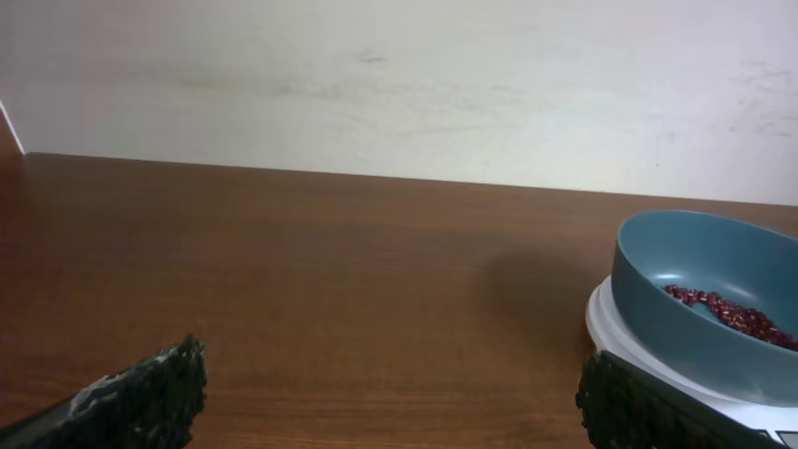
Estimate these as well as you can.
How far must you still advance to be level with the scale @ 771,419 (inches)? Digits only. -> 4.4
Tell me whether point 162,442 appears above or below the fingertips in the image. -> below
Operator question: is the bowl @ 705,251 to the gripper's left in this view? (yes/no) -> no
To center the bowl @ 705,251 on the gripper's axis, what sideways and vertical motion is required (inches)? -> right 10.6 and down 4.1
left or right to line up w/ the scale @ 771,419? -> right
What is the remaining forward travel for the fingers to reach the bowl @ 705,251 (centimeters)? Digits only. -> 23.6
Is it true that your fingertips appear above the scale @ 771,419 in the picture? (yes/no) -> yes
